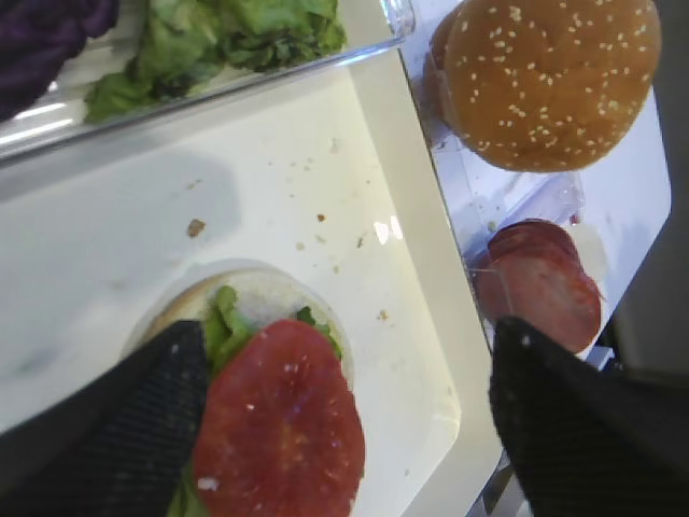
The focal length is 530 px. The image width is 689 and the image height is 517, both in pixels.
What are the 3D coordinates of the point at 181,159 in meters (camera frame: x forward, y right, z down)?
(0.185, -0.057, -0.026)

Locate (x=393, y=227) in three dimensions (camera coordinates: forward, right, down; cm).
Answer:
(26.4, 2.4, -0.3)

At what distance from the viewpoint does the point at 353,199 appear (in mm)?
245

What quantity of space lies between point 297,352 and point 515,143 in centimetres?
13.8

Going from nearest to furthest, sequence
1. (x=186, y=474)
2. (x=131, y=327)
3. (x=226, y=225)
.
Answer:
(x=186, y=474) → (x=131, y=327) → (x=226, y=225)

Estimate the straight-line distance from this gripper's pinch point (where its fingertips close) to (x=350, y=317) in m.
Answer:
0.121

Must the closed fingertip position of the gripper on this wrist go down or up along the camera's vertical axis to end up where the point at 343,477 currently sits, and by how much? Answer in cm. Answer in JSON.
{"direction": "down", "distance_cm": 5.9}

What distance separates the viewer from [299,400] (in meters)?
0.174

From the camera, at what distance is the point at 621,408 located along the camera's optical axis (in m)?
0.078

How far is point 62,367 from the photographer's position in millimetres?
158

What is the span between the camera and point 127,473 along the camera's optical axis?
0.268ft

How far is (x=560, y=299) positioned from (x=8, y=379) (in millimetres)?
232

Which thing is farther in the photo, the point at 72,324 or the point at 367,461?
the point at 367,461

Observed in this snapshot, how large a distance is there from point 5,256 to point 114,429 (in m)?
0.096

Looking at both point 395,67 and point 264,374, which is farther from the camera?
point 395,67

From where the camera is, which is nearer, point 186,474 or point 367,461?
point 186,474

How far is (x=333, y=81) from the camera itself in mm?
238

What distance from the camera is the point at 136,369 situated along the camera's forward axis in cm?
9.2

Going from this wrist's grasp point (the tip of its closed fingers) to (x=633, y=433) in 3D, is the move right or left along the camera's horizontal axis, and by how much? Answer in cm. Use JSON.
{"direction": "right", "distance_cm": 3.7}

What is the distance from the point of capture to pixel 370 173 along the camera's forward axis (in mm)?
254

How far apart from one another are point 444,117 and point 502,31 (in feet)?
0.172

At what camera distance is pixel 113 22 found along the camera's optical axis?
14.3 centimetres

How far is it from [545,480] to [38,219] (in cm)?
14.6

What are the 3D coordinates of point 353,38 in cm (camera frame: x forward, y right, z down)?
(23.1, 0.3, -8.5)

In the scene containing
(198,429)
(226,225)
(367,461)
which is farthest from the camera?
(367,461)

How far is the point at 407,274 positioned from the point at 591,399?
0.627 feet

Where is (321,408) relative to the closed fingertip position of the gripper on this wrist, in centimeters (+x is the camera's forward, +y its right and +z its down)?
(6.1, -1.0, 3.2)
